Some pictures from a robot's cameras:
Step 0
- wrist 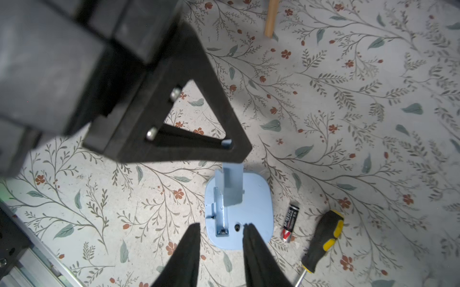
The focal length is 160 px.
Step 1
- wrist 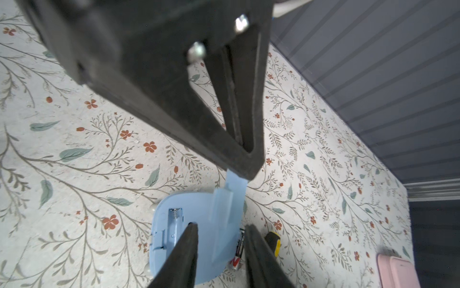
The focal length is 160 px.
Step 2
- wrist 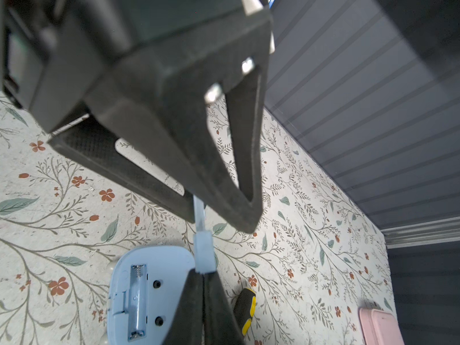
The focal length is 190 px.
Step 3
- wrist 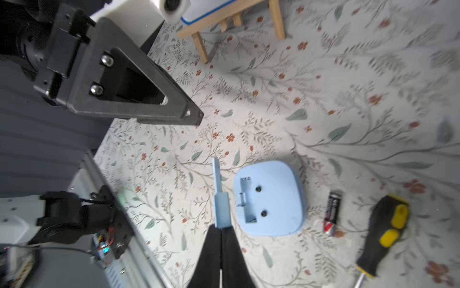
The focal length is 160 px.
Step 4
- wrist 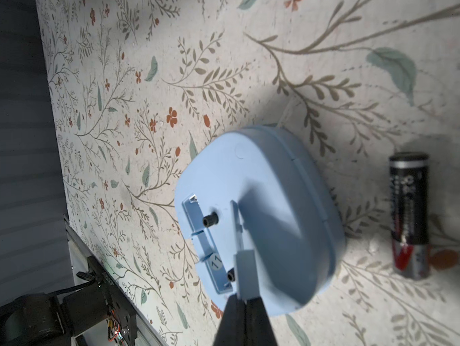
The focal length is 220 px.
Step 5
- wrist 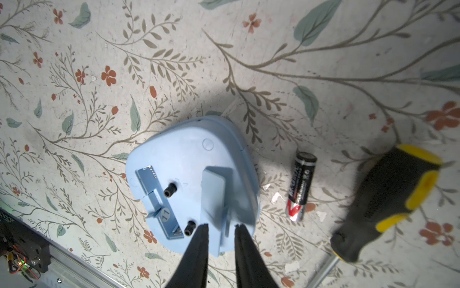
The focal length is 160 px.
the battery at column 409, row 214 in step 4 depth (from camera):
8.3cm
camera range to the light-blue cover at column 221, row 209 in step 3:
9.1cm
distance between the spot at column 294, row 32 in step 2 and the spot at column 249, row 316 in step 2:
53.4cm
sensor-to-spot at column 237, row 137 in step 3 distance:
30.6cm
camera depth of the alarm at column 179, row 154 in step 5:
10.3cm
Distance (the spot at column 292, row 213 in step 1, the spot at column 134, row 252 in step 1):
26.3cm
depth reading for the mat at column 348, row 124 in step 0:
26.0cm
